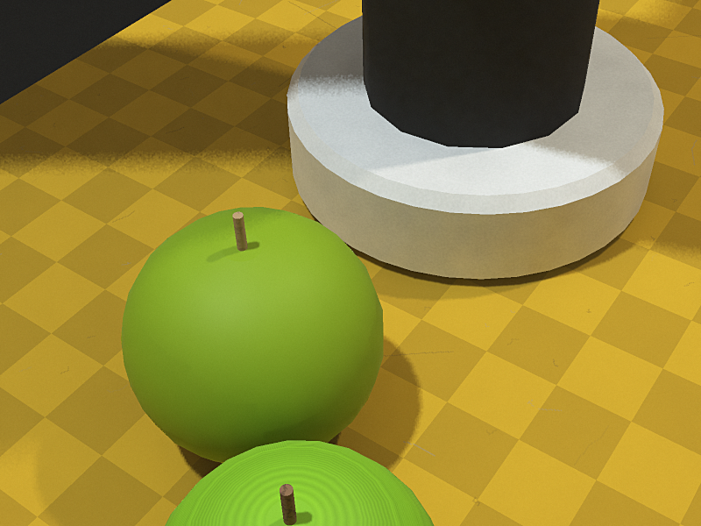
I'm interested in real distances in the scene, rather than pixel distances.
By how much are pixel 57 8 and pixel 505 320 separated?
1810 millimetres

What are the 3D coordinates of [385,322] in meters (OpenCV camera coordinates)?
(0.011, 0.018, 0.290)

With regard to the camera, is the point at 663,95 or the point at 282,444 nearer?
the point at 282,444

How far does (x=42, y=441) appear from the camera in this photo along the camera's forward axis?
0.857 ft

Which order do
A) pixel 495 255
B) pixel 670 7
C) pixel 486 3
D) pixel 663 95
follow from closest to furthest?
pixel 486 3, pixel 495 255, pixel 663 95, pixel 670 7

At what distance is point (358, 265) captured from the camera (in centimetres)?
23.8

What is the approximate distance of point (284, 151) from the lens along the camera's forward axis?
354mm

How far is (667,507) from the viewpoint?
0.793ft

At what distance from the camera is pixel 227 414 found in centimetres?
21.6

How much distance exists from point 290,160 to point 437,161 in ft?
0.253

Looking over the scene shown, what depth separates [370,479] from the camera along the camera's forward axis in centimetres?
18.8

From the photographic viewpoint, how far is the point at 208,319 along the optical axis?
8.44 inches

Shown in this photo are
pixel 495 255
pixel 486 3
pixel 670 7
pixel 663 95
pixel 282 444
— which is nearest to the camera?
pixel 282 444

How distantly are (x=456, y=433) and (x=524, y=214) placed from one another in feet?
0.224

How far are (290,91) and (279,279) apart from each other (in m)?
0.124

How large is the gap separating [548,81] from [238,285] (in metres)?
0.123

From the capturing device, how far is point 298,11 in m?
0.428

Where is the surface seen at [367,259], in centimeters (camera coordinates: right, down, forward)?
(0.6, -0.1, 31.1)

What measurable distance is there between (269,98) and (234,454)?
190 millimetres

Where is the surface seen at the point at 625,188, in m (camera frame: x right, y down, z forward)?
(0.086, -0.023, 0.294)

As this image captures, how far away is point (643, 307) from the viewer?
0.292 m

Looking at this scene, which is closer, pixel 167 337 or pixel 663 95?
pixel 167 337
